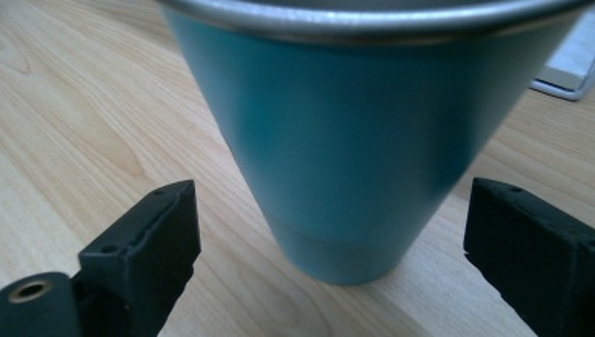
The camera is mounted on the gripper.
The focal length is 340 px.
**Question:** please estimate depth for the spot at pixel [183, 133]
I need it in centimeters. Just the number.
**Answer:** 18.8

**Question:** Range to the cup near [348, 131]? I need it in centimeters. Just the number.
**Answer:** 5.2

